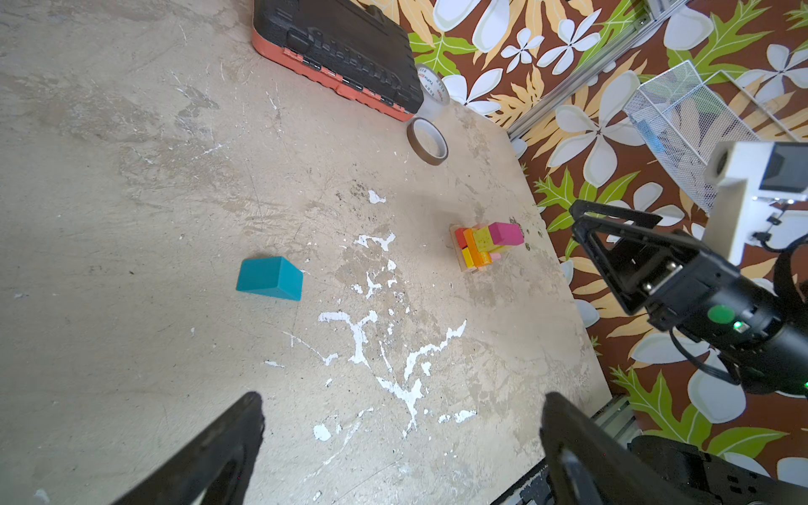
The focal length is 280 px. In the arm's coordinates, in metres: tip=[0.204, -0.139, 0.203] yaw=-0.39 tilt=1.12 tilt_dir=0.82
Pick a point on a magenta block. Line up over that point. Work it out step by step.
Magenta block: at (506, 234)
Spot straight below the gripper: (255, 425)
Offset right in the image ~ 0.265 m
Offset up in the image ~ 0.225 m
Image right, in the arm's axes = (cos(yaw), sin(yaw)) = (cos(-0.39), sin(-0.39)) = (0.925, -0.380)
Image up, in the arm's axes = (-sin(yaw), cos(yaw)) = (0.380, 0.925)
Move = offset right * image right + offset up * image up = 0.265 * (0.925, -0.380) + 0.225 * (0.380, 0.925) = (0.331, 0.107) m
Target = tip + move = (0.204, -0.139) + (0.331, 0.107) = (0.535, -0.032) m
Distance to move = sqrt(0.331**2 + 0.107**2) = 0.348 m
Lined up before moving (within 0.02 m)? 0.348 >= 0.02, so no
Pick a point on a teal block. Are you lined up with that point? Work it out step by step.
Teal block: at (267, 276)
Spot straight below the gripper: (255, 425)
Offset right in the image ~ -0.021 m (measured parallel to the ground, though from here the point appears right of the landing spot)
Offset up in the image ~ 0.110 m
Image right, in the arm's axes = (cos(yaw), sin(yaw)) = (cos(-0.39), sin(-0.39)) = (0.925, -0.380)
Image up, in the arm's axes = (-sin(yaw), cos(yaw)) = (0.380, 0.925)
Move = offset right * image right + offset up * image up = -0.021 * (0.925, -0.380) + 0.110 * (0.380, 0.925) = (0.022, 0.110) m
Target = tip + move = (0.204, -0.139) + (0.022, 0.110) = (0.226, -0.029) m
Distance to move = sqrt(0.022**2 + 0.110**2) = 0.112 m
Lined up (within 0.02 m)? 0.112 >= 0.02, so no
